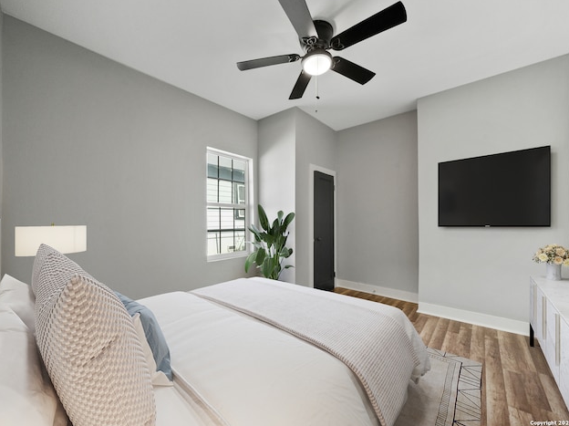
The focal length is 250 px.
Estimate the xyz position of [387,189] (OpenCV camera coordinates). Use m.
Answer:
(1.62, -0.37, 3.96)

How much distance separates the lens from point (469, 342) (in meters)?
2.45

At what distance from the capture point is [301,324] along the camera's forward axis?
133cm

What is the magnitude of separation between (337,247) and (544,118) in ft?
9.89

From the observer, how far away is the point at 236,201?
12.6 ft

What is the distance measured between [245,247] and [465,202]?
9.70 ft

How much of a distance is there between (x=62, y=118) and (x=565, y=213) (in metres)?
4.74

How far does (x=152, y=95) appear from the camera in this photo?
279cm

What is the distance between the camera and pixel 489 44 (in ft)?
7.59

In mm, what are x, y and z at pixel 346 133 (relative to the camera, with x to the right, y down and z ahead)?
(1100, -1399, 4444)

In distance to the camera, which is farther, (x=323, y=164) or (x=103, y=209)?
(x=323, y=164)

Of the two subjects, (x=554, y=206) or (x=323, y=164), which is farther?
(x=323, y=164)

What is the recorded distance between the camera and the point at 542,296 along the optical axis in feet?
6.54

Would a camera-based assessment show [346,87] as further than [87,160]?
Yes

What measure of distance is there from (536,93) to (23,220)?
4.88m

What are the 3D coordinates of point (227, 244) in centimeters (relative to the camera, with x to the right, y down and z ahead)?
(-84, 46, 367)

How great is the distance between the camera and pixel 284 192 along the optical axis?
3.64m

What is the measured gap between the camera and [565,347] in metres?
1.44

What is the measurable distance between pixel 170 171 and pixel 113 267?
1.19m

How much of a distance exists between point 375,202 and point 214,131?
8.83 ft

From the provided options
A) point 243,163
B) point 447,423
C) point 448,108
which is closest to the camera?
point 447,423

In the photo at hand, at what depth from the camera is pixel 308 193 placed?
12.6ft

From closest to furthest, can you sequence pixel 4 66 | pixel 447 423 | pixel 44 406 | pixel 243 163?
1. pixel 44 406
2. pixel 447 423
3. pixel 4 66
4. pixel 243 163
